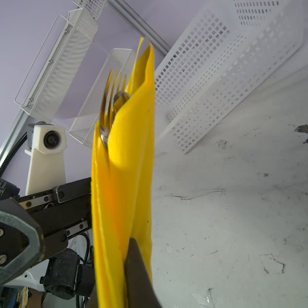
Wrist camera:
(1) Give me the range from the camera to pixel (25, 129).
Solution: 53.4 centimeters
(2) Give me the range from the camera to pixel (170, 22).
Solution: 62.3 centimeters
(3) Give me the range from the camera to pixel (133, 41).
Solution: 68.3 centimeters
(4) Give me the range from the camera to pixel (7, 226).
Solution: 13.5 centimeters
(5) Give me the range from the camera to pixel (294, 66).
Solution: 33.2 centimeters
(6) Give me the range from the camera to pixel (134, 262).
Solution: 7.4 centimeters
